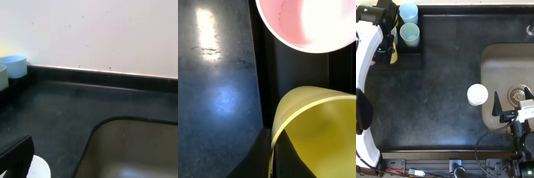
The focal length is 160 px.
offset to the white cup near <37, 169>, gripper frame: Left by 4.8 inches, down by 6.3 inches, forward by 3.6 inches.
